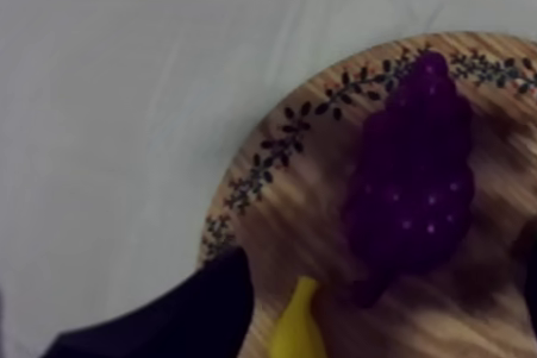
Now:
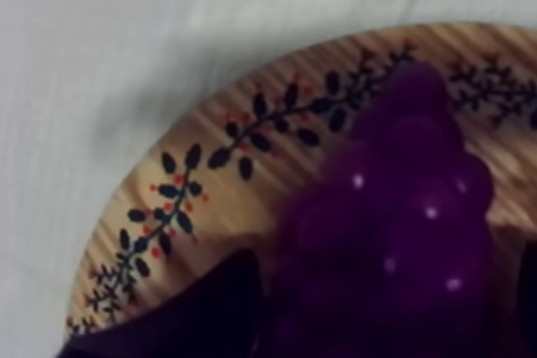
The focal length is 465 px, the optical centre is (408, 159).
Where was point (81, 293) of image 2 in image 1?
[221, 197]
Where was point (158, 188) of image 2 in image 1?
[282, 127]
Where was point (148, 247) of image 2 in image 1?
[273, 163]
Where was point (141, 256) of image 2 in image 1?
[267, 169]
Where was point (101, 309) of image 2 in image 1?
[235, 206]
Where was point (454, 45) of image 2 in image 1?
[453, 44]
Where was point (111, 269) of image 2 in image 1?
[245, 179]
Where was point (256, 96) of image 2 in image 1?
[343, 74]
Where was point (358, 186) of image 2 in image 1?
[403, 102]
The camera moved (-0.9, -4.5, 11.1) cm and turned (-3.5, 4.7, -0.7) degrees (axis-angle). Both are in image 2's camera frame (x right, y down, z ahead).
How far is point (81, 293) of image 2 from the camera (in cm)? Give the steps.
Same point in image 1: (221, 197)
Lens distortion: too large to triangulate
Depth by eye ≈ 13.7 cm
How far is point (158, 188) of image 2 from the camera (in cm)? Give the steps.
Same point in image 1: (282, 127)
Lens distortion: too large to triangulate
Depth by eye ≈ 14.1 cm
